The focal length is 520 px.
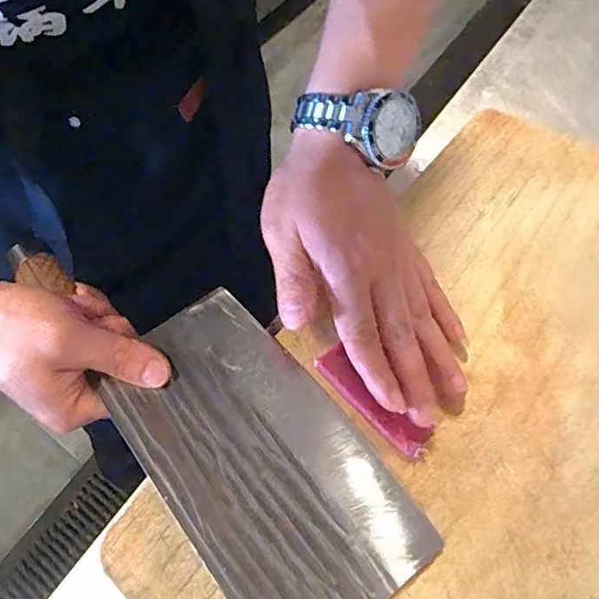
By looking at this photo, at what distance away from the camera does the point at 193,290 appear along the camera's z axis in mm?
471

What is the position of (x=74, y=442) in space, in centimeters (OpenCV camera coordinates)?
(-49.4, 31.3, 108.9)

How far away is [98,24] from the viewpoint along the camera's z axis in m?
0.31

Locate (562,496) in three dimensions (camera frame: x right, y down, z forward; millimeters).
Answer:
(129, 98, 273)

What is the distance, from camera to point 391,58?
0.984 feet

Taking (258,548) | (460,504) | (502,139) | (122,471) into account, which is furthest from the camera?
(122,471)

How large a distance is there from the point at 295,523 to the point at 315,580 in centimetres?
2.6

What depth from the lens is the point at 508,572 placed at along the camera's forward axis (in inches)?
10.00

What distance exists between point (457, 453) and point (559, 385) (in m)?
0.07

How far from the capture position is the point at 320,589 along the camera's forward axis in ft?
0.78

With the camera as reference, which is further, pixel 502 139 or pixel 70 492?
pixel 70 492

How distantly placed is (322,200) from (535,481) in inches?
7.16

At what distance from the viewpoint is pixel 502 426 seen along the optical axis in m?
0.29

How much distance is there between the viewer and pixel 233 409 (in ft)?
0.92

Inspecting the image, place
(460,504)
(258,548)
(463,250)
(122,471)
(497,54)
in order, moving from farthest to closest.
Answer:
(122,471), (497,54), (463,250), (460,504), (258,548)

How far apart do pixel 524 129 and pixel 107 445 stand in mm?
653

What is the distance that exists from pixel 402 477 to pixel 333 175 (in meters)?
0.17

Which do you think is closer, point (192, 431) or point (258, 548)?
point (258, 548)

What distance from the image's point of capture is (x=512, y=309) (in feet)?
1.08

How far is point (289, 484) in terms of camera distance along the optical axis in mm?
262

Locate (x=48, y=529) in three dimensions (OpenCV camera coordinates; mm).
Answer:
(-516, 472, 1015)

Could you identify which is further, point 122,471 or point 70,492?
point 70,492

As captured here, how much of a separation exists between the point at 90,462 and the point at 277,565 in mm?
974
